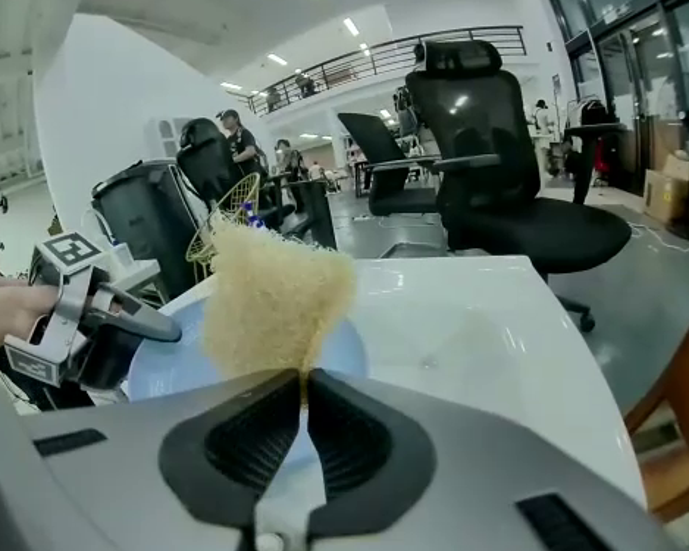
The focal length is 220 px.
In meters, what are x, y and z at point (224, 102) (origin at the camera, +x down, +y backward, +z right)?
(-2.863, -2.686, -1.894)

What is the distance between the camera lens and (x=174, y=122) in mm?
1848

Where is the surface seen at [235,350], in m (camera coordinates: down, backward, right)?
(0.043, -0.112, -0.060)

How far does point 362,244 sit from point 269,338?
6.062 ft

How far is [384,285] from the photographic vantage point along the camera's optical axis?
14.11 inches

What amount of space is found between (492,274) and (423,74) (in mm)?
839

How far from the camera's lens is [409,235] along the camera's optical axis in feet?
6.243

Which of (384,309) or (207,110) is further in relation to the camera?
(207,110)

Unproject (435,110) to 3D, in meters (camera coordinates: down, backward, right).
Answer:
(-0.592, -0.681, 0.354)

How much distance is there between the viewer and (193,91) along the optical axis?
2117 millimetres

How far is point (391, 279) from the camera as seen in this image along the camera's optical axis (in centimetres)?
36.8

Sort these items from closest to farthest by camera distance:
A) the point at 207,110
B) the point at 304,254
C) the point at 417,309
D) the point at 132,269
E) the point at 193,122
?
the point at 304,254 < the point at 417,309 < the point at 132,269 < the point at 193,122 < the point at 207,110

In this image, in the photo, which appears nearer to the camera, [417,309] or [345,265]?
[345,265]

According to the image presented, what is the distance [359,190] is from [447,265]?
3939 mm

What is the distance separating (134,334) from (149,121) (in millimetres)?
3079

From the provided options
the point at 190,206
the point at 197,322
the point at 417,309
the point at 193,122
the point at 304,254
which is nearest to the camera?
the point at 304,254

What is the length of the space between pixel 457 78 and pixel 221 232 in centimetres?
105.7

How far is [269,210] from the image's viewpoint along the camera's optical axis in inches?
53.45

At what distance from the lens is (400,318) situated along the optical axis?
0.309m

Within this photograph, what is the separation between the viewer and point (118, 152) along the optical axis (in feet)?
4.533

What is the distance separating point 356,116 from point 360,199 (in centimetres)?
283.8

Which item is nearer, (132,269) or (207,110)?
(132,269)

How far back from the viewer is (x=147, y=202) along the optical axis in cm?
97.7
